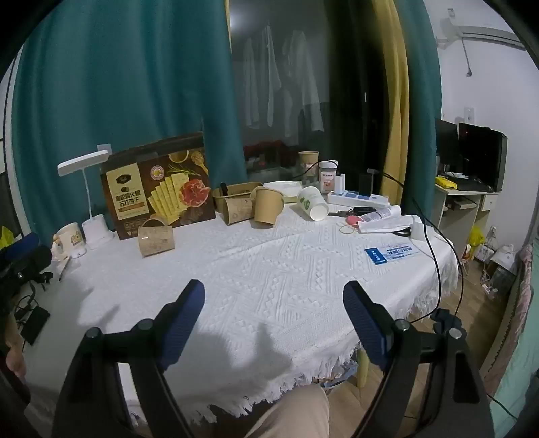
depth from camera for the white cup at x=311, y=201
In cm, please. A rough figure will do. Looks like 52 centimetres.
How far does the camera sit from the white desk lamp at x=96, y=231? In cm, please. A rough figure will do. Roughly 50 centimetres from the viewpoint.
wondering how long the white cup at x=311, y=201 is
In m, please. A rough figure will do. Somewhere around 0.10 metres.
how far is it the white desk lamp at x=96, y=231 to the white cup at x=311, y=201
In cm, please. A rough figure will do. I'd say 68 centimetres.
